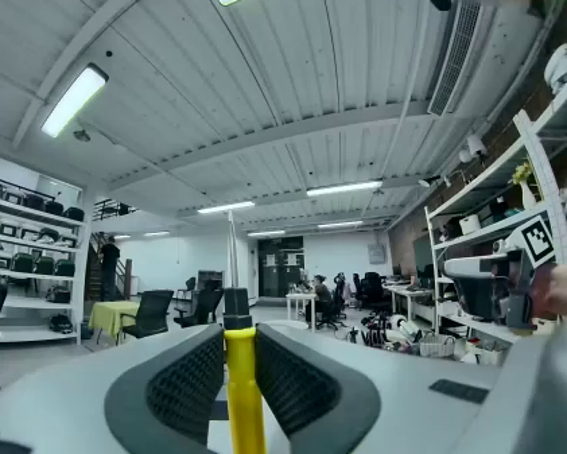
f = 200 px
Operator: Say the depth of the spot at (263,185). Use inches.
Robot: ~158.8 in
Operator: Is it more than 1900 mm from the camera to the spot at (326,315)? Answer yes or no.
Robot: Yes
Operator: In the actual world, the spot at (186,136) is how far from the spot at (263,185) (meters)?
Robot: ~1.940 m
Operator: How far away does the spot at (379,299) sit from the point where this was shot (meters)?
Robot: ~4.947 m
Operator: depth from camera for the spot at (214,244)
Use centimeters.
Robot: ~542.1 cm
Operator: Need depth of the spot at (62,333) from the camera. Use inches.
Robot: ~64.1 in
